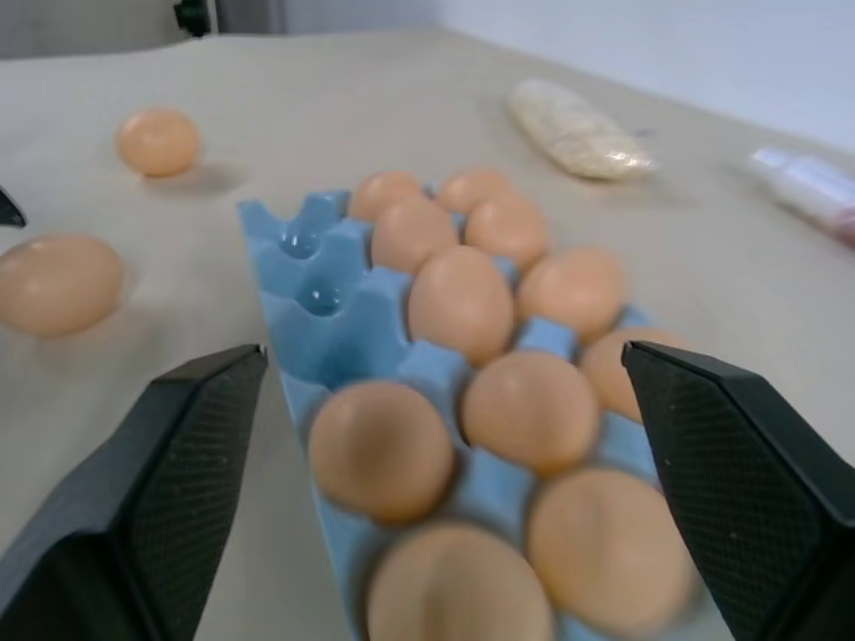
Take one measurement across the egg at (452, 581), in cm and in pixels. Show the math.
Real size ≈ 3.8 cm
Opposite edges: (372, 581), (537, 581)
Apparent size = 537 − 372 = 165 px
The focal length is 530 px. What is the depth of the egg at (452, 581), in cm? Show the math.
Depth = focal length × real size / apparent size = 530 × 3.8 / 165 = 12.2 cm
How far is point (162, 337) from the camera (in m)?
0.240
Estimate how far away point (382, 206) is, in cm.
25.6
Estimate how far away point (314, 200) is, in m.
0.267
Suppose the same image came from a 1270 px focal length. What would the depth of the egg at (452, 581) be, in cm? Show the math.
Depth = focal length × real size / apparent size = 1270 × 3.8 / 165 = 29.2 cm
